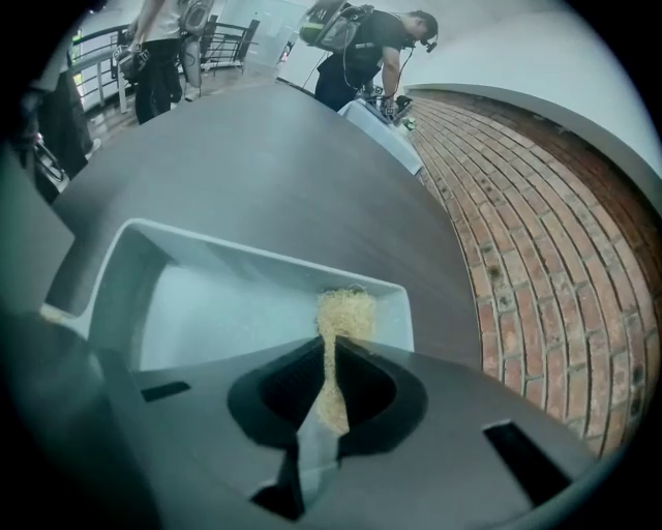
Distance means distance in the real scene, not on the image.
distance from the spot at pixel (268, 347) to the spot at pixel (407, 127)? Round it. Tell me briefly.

Approximately 1.60 m.

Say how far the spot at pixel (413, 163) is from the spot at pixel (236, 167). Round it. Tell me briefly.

roughly 1.11 m

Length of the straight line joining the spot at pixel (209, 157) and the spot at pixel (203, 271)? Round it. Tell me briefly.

Roughly 0.12 m.

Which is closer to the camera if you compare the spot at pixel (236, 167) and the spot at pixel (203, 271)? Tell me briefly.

Closer: the spot at pixel (203, 271)

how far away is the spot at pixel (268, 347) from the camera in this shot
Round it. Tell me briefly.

Looks like 0.09 m.

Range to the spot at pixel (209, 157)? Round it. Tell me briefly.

Roughly 0.12 m from the viewpoint.

